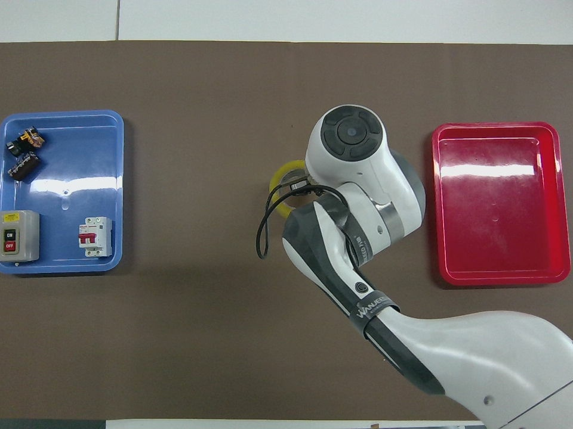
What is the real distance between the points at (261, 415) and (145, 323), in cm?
29.8
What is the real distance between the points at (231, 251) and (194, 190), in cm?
15.2
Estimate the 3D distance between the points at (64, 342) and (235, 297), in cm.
35.1
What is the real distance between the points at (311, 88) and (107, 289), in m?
0.603
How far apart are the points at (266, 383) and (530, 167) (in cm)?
70.9
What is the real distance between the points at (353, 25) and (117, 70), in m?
0.525
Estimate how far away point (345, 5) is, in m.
0.916
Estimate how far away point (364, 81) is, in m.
0.888
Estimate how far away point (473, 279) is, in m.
0.820
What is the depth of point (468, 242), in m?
0.845
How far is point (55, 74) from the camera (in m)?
0.889
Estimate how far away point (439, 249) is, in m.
0.835
